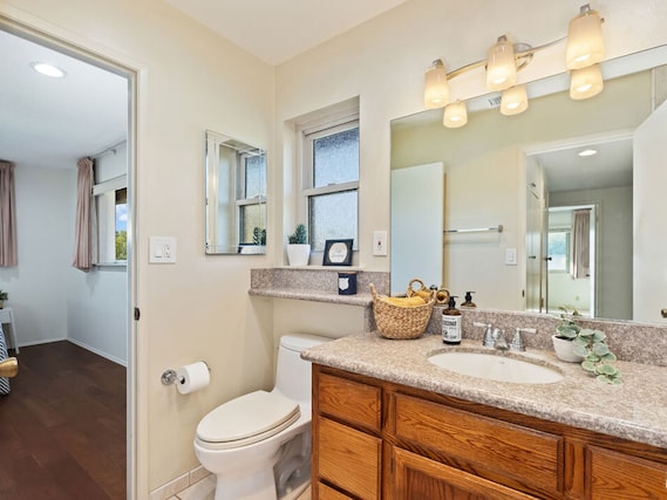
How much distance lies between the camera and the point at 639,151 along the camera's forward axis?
1.14m

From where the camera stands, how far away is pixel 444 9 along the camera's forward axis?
1.53 meters

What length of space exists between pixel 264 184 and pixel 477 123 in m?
1.27

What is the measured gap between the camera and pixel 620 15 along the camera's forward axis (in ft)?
3.77

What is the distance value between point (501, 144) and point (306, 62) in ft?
4.20

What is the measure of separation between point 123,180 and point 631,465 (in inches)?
172

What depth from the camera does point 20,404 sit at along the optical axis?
9.43 feet

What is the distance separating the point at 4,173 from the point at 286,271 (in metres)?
4.53

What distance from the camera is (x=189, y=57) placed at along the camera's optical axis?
1.81 metres

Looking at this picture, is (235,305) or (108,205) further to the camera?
(108,205)

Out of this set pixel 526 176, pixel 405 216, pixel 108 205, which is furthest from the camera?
pixel 108 205

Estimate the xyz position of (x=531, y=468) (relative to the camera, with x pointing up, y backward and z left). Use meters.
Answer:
(-0.54, -0.83, -0.49)

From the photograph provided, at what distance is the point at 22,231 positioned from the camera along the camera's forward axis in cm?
464

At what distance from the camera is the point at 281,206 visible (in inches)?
86.0

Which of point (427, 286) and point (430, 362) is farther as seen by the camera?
point (427, 286)

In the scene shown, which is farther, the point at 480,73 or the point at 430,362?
the point at 480,73

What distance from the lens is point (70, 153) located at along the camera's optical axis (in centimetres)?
416

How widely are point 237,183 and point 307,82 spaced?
737 mm

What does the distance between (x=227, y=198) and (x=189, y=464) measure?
1409 millimetres

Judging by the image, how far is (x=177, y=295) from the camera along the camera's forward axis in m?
1.74

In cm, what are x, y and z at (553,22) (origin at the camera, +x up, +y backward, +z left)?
(86, -127, -84)

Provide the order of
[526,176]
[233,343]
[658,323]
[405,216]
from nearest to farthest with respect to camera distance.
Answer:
[658,323] < [526,176] < [405,216] < [233,343]

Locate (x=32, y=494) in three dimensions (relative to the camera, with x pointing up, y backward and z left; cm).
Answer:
(-124, -181, 152)
